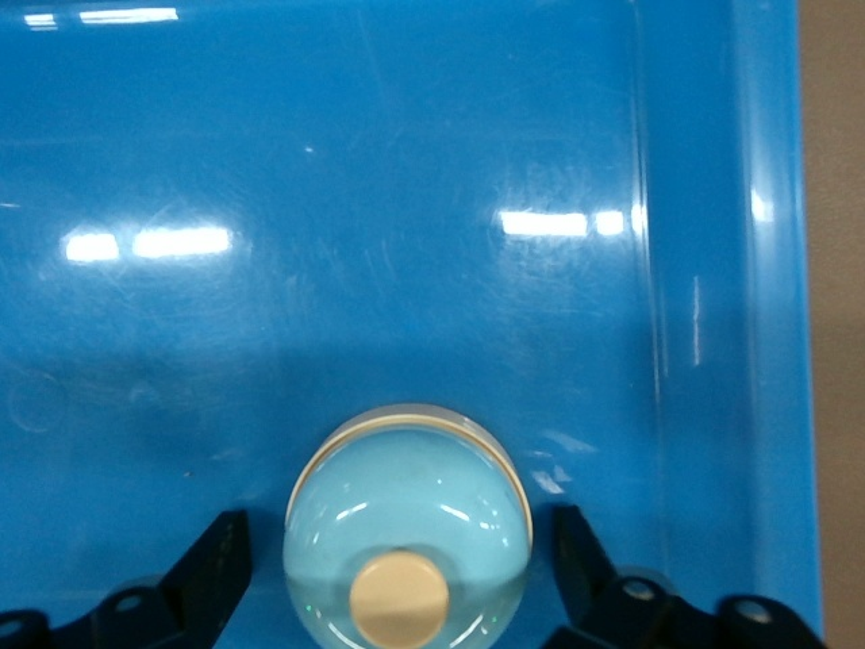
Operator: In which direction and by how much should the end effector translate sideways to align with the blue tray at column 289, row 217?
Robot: Estimate: 29 millimeters to the left.
